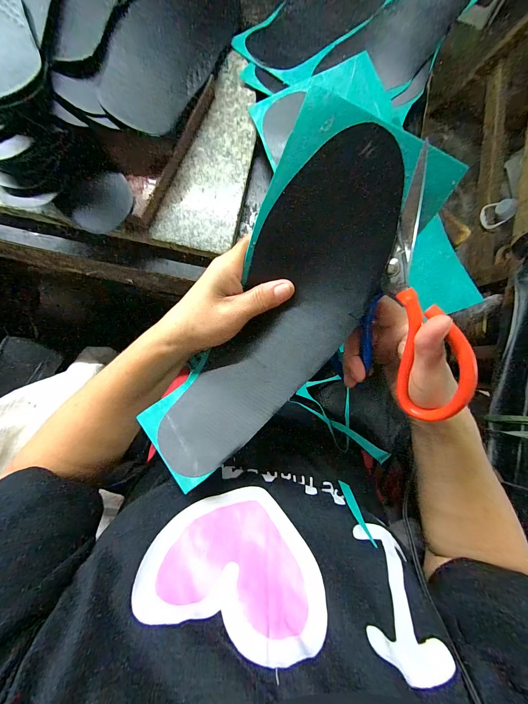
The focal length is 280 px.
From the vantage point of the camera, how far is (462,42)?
4.007 feet

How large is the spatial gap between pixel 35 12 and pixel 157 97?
0.316 feet

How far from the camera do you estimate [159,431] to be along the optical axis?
0.241 metres

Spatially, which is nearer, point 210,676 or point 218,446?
point 210,676

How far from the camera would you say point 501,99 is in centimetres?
97.7

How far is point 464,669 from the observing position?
0.519 ft

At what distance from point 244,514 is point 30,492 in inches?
6.80

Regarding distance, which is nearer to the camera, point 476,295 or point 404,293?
point 404,293

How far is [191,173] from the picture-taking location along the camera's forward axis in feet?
1.024

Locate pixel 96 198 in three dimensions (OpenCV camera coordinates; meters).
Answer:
(-0.169, -0.155, 0.279)

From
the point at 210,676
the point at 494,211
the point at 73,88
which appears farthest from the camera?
the point at 494,211

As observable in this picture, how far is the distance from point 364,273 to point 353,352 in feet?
0.256

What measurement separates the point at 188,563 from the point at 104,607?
1.92 inches

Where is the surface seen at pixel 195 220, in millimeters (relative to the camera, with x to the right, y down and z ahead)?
(-77, -146, 307)

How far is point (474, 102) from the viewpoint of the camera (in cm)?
107.1

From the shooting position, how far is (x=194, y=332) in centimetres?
22.4

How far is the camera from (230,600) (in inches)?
6.65

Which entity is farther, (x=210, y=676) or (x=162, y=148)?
(x=162, y=148)

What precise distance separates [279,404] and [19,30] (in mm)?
356

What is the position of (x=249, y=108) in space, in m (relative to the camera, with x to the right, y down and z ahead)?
(-0.017, -0.282, 0.320)

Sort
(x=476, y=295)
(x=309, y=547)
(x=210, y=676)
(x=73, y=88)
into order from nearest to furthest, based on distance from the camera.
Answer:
(x=210, y=676), (x=309, y=547), (x=73, y=88), (x=476, y=295)

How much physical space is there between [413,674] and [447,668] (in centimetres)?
2.1

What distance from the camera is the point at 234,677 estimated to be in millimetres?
136
